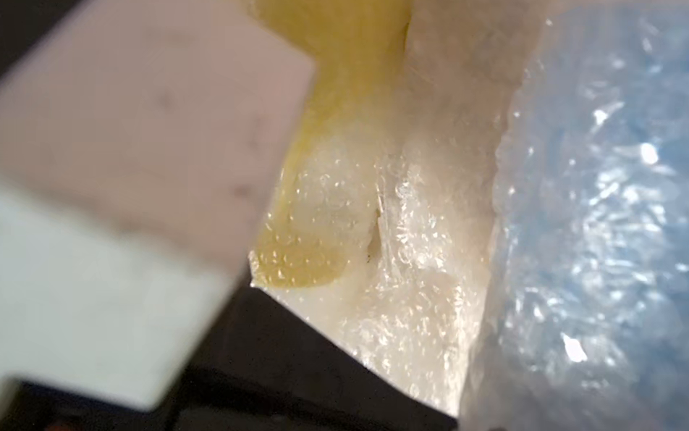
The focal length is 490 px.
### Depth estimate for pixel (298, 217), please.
Around 0.247 meters

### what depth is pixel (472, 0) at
Around 0.214 meters

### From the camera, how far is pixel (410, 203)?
Around 0.245 meters

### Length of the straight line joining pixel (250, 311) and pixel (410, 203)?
Around 0.141 meters

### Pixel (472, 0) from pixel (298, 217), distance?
Around 0.127 meters

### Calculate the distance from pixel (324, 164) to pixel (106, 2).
Around 0.195 meters

